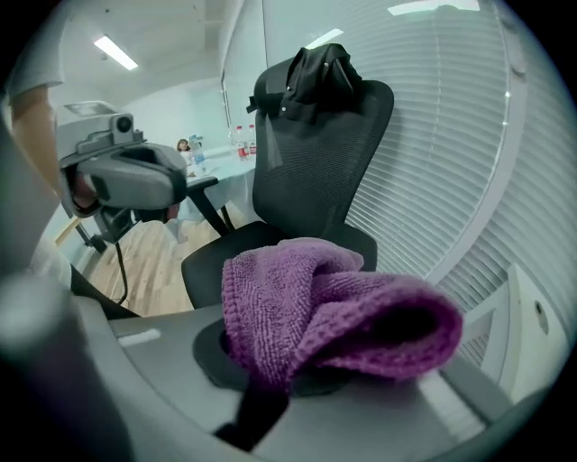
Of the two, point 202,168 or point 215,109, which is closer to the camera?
point 202,168

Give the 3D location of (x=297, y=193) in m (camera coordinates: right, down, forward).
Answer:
(0.041, -0.112, 0.462)

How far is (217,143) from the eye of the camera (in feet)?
10.10

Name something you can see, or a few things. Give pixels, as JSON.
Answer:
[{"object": "purple cloth", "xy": [324, 312]}]

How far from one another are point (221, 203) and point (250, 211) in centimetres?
15.7

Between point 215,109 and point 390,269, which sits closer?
point 390,269

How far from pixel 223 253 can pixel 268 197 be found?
0.30 meters

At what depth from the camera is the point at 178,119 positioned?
7.379 ft

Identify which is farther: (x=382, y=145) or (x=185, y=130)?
(x=185, y=130)

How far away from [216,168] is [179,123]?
3421 mm

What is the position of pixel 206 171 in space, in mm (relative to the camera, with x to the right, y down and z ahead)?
(-438, -295, 653)

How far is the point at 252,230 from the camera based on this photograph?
656 millimetres

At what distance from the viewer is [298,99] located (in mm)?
293

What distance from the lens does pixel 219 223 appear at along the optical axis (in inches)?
23.60

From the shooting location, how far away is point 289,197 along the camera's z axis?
0.49 m

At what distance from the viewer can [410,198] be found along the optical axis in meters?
0.29

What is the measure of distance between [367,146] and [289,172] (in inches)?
10.26

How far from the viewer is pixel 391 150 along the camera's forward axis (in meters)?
0.29
